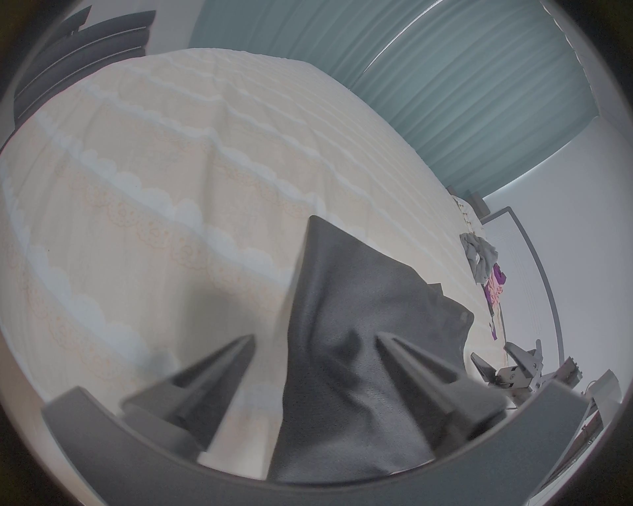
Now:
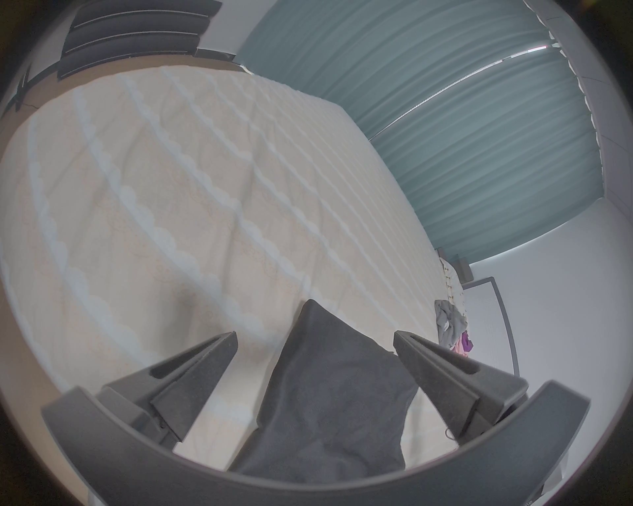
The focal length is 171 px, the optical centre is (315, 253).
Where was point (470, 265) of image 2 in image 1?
[483, 198]
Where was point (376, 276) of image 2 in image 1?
[397, 204]
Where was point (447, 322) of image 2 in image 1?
[477, 255]
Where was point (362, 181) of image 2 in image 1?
[353, 119]
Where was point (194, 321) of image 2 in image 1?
[170, 267]
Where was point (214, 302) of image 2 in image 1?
[196, 238]
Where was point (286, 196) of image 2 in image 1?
[271, 126]
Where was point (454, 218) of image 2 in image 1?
[457, 152]
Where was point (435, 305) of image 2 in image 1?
[461, 239]
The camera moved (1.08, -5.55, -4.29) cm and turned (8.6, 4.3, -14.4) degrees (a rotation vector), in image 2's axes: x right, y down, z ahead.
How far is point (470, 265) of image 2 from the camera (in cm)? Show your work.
Match in image 1: (483, 198)
Lens distortion: too large to triangulate
Depth by eye ≈ 154.3 cm
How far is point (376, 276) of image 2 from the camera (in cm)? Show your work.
Match in image 1: (397, 204)
Lens distortion: too large to triangulate
Depth by eye ≈ 34.4 cm
